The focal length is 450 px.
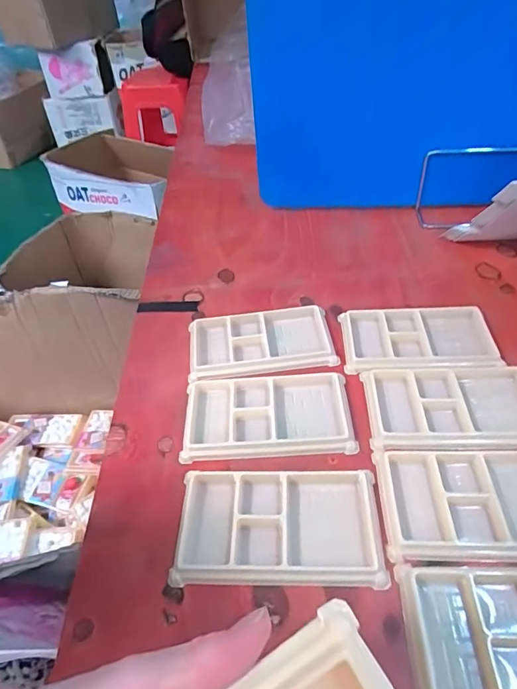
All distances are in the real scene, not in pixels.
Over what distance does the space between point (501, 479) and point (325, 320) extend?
217mm

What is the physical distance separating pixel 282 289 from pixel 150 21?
2.56 metres

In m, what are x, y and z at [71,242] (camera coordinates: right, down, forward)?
(-0.680, -0.371, 1.653)

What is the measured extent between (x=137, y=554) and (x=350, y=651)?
7.48 inches

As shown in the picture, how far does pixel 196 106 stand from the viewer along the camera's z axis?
104.3cm

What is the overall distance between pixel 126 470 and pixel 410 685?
0.23m

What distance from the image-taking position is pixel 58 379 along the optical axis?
78.0 centimetres

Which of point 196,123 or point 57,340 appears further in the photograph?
point 196,123

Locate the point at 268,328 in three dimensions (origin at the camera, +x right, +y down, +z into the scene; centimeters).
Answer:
(1.1, -1.7, 46.6)

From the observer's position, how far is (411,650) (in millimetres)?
257

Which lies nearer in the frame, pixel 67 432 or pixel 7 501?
pixel 7 501

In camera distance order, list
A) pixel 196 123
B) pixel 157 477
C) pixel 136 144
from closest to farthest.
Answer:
pixel 157 477 → pixel 196 123 → pixel 136 144

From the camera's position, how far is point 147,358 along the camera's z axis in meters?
0.42

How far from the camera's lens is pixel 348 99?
538 mm

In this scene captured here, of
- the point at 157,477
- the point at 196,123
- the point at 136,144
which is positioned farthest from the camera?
the point at 136,144

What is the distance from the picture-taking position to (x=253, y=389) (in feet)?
1.32

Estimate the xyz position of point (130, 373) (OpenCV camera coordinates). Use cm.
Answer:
(-11.5, 2.6, 40.7)

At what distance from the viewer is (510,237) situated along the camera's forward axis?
1.753 ft

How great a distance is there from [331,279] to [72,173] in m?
1.41

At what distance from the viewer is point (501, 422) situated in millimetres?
376

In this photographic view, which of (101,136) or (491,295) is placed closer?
(491,295)

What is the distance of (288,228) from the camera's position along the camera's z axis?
61.9 cm

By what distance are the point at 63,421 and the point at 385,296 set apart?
2.032ft
